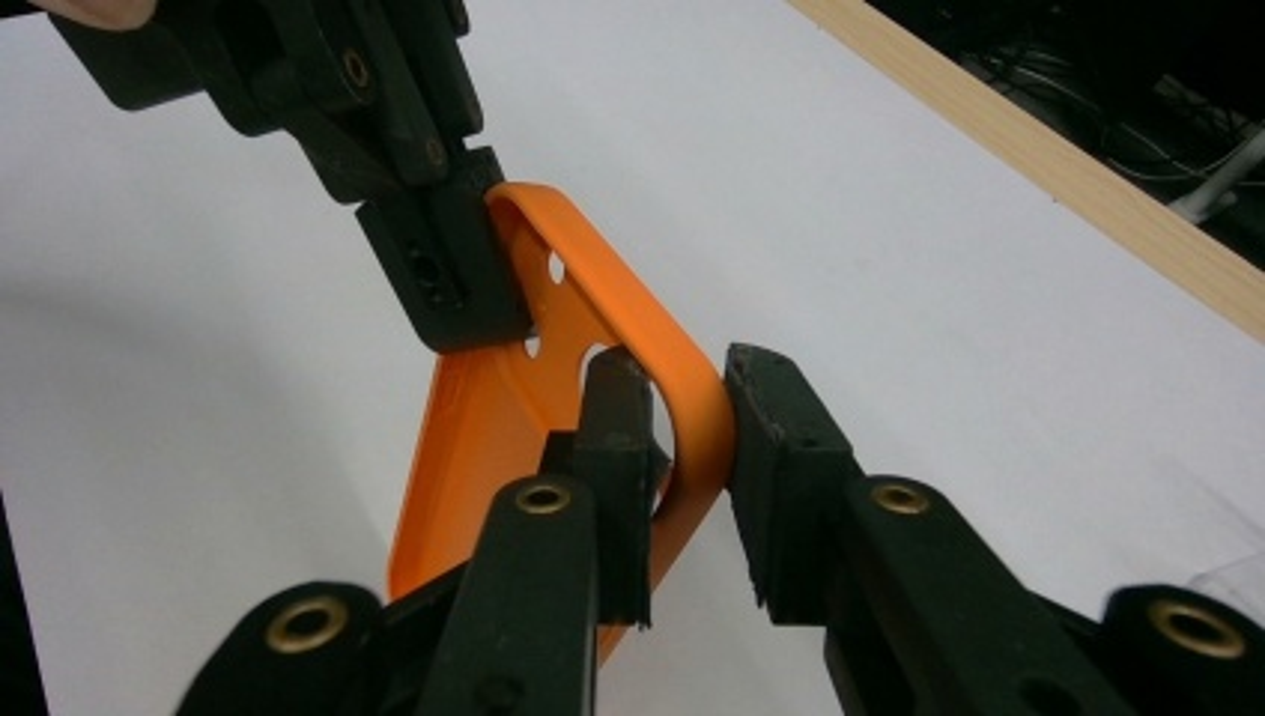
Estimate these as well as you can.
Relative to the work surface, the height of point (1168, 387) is 0 cm.
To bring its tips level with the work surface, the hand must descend 14 cm.
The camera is 23 cm above the work surface.
